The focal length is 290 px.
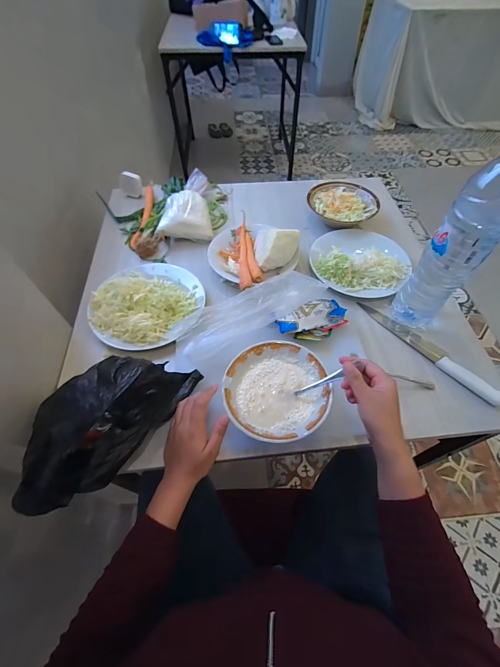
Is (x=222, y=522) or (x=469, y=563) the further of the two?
(x=469, y=563)

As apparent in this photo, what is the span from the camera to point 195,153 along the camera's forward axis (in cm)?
255.5

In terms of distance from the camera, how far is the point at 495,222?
41.4 cm

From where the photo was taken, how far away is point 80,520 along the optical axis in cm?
72.9

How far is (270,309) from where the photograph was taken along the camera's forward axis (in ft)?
1.79

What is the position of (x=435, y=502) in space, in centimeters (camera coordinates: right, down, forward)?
(70.8, 64.6, 103.3)

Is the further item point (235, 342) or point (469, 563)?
point (469, 563)

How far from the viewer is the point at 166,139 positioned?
227.0cm

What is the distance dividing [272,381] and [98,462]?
0.27 m

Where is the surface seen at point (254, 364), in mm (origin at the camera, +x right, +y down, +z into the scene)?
(8, 54, 489)

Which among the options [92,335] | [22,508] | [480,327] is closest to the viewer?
[22,508]

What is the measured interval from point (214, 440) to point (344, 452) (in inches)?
16.11

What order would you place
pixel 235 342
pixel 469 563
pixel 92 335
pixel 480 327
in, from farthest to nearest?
pixel 480 327, pixel 469 563, pixel 92 335, pixel 235 342

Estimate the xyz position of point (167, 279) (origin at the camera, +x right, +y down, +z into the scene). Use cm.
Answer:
(-17.9, -11.3, 66.7)

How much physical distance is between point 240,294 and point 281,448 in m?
0.28

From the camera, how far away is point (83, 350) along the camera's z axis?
570 millimetres

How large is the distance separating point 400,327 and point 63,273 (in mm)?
876

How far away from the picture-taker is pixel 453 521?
958 mm

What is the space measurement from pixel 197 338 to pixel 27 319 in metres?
0.38

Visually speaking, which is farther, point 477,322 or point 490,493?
point 477,322

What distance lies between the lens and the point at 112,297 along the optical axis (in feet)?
1.86

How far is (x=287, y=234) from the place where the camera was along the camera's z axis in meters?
0.62

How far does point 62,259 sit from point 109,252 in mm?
194
